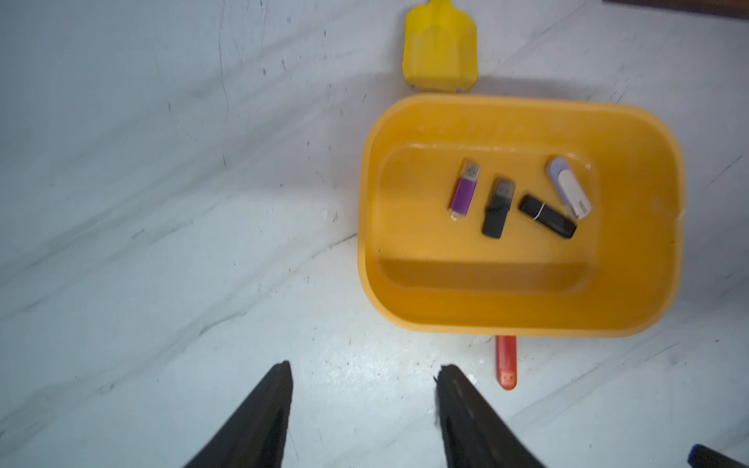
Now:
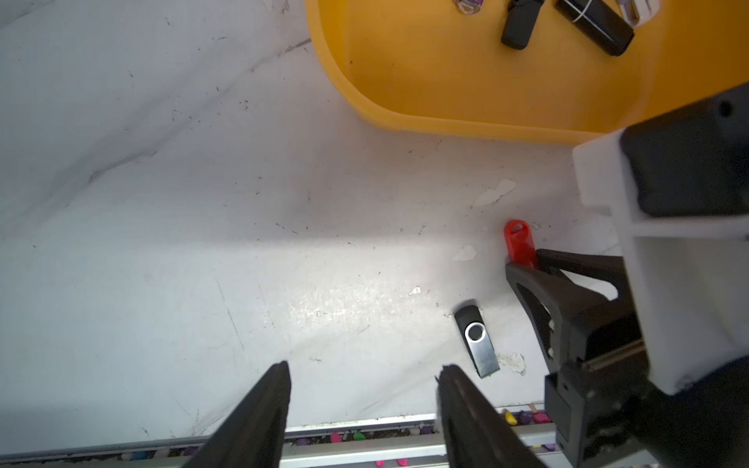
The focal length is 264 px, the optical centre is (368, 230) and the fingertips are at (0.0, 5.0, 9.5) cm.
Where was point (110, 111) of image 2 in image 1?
[217, 287]
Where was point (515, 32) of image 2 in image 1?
[491, 228]
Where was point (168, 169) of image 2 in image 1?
[253, 324]
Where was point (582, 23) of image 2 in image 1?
[539, 220]
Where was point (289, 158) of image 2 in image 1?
[336, 314]
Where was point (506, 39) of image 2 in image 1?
[485, 233]
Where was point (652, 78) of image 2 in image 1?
[595, 252]
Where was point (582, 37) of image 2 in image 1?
[541, 227]
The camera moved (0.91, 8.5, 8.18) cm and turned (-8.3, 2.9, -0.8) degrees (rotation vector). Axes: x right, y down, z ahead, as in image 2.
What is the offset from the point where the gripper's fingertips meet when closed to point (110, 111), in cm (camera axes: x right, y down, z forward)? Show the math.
In image 1: (217, 287)
Lens distortion: small, but non-square pixels can throw off triangulation
Depth ≈ 17.0 cm
Right of the camera ≈ -16.7 cm
Down from the camera ≈ -7.2 cm
From the fingertips = (right, down, depth) − fingertips = (-16.7, -7.2, 17.0) − (0.0, 5.0, 9.5) = (-16.7, -12.2, 7.5) cm
If I closed now, would that point be between the fingertips? no
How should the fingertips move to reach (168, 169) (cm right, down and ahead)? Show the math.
In image 1: (253, 324)
Lens distortion: small, but non-square pixels can throw off triangulation
Depth ≈ 17.7 cm
Right of the camera ≈ -13.5 cm
Down from the camera ≈ -3.8 cm
From the fingertips = (right, down, depth) − fingertips = (-13.5, -3.8, 17.7) − (0.0, 5.0, 9.5) = (-13.5, -8.8, 8.2) cm
If I closed now, would that point be between the fingertips? no
